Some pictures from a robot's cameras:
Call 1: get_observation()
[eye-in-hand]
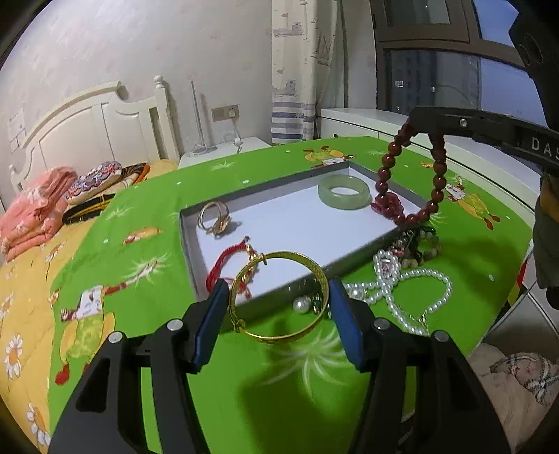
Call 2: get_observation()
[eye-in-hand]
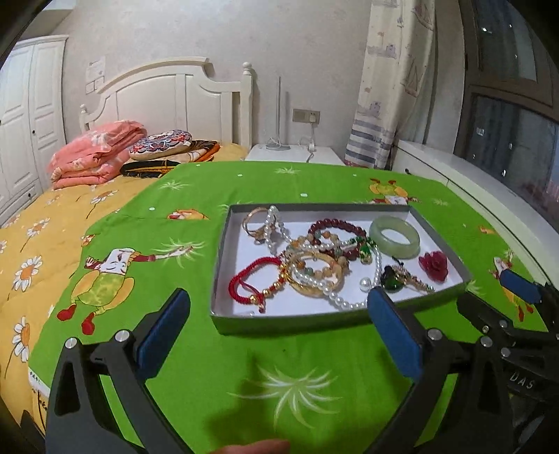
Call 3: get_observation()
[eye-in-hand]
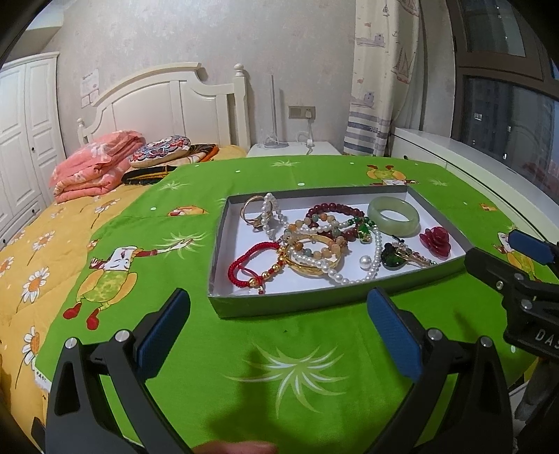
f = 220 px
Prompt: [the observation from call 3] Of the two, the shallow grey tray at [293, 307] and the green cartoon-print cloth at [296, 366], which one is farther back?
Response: the shallow grey tray

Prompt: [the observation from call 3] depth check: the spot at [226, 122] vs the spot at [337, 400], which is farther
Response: the spot at [226, 122]

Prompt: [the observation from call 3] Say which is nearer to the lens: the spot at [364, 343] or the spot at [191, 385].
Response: the spot at [191, 385]

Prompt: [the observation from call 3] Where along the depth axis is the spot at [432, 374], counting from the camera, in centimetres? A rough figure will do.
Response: ~4 cm

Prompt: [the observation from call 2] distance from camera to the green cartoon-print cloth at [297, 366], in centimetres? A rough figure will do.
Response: ~15 cm

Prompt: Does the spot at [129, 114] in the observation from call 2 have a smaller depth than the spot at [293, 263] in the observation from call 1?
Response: no

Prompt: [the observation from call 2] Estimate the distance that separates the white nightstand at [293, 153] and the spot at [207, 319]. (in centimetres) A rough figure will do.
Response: ~112 cm

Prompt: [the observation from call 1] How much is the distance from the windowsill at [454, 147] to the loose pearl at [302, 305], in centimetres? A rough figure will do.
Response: ~52 cm

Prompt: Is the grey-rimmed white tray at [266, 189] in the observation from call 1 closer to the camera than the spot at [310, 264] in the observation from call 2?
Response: no

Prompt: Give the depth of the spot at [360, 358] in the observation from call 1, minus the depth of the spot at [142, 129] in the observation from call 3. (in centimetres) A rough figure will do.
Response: -115 cm

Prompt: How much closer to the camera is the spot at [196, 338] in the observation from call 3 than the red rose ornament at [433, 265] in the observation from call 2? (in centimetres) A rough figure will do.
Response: 6 cm

